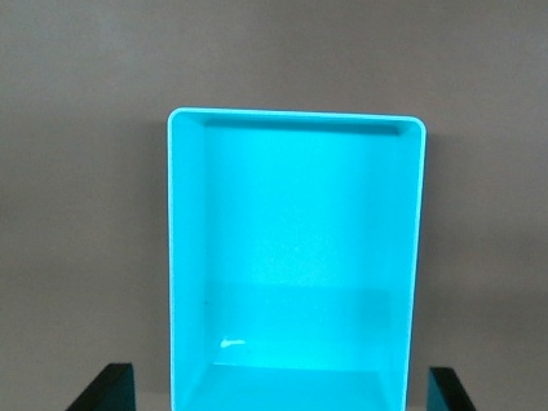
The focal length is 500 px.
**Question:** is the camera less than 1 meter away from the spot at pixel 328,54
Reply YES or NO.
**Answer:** YES

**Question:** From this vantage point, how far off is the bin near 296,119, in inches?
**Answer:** 19.9

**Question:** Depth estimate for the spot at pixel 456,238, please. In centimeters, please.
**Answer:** 54.6

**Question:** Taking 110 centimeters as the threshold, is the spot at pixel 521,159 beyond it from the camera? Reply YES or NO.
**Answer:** NO

